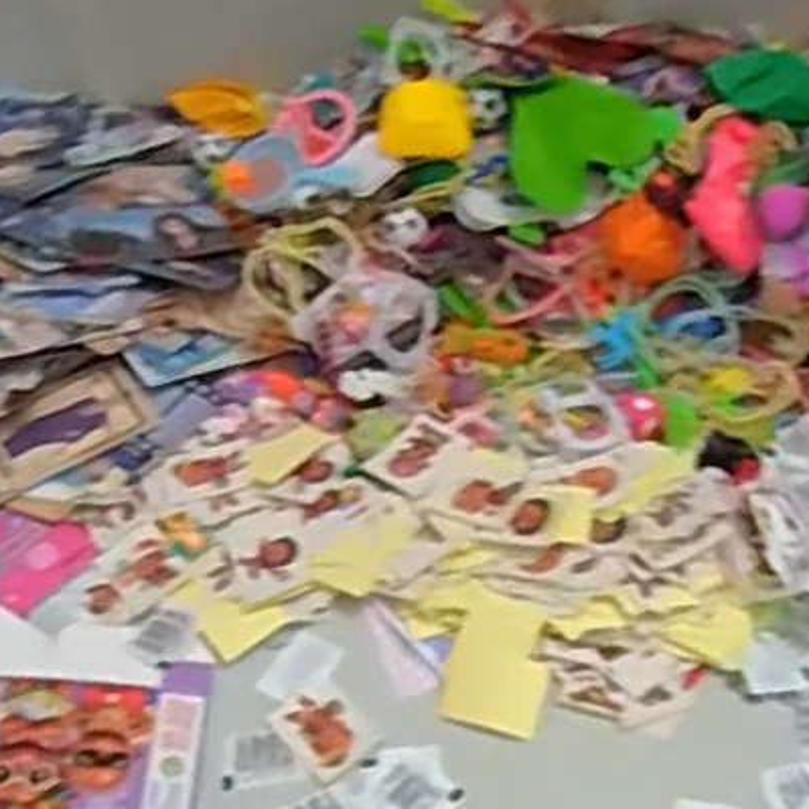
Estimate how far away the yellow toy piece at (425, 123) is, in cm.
59.5
